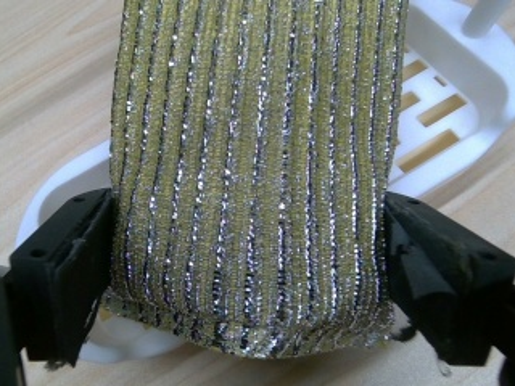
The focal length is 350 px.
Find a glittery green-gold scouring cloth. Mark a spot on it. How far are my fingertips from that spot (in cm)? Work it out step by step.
Where the fingertips would meet: pixel (239, 216), depth ≈ 11.4 cm
Glittery green-gold scouring cloth: pixel (255, 108), depth ≈ 7.9 cm
Ahead = object depth - fingertip depth = 7.9 - 11.4 = -3.5 cm
Right of the fingertips ≈ 0.1 cm
Down from the fingertips ≈ -2.7 cm
Straight-line distance = sqrt(ahead^2 + right^2 + down^2) = sqrt((-3.5)^2 + 0.1^2 + (-2.7)^2) = 4.4 cm
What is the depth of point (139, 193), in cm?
8.4
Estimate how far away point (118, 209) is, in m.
0.086
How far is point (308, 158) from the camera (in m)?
0.078
